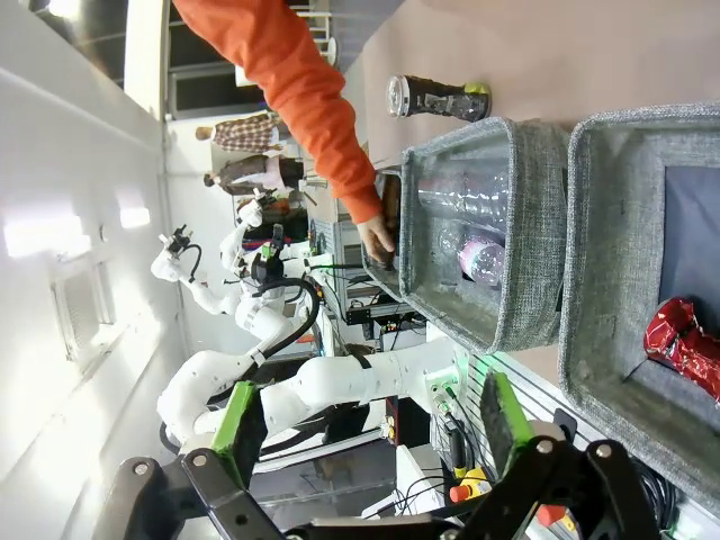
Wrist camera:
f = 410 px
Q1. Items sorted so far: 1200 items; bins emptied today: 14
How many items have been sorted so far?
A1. 1200 items

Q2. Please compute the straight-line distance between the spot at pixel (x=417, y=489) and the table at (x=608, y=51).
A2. 3.5 ft

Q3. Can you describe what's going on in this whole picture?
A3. The view is turned sideways and shows a bright lab with several white robot arms and a few people in the background. Someone in an orange sleeve is reaching toward a row of grey fabric bins, which hold things like clear plastic bottles and a shiny red item. A dark can stands on the table nearby, and gripper fingers with green pads show at the edge of the view.

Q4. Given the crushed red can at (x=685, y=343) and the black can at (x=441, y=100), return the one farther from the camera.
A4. The black can

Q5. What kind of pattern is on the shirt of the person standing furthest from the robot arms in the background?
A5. The shirt has a checked, plaid-like pattern.

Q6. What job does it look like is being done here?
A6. Sorting items into bins

